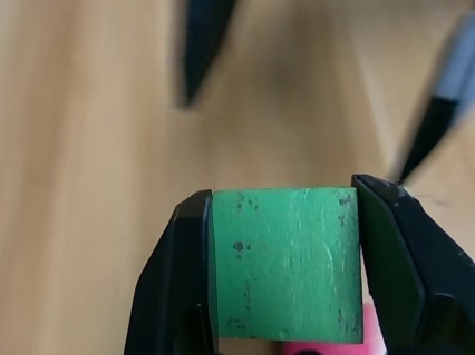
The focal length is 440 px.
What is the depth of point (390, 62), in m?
0.307
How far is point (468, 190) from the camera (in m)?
0.262
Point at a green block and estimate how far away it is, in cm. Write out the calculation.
Pixel: (287, 246)
Opposite edges: (284, 190), (288, 340)
Size in pixels = sqrt((288 - 284)^2 + (340 - 190)^2) = 150 px
Physical size ≈ 4.2 cm
Depth = focal length * physical size / size in pixels = 440 * 4.2 / 150 = 12.3 cm
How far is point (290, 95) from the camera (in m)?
0.305
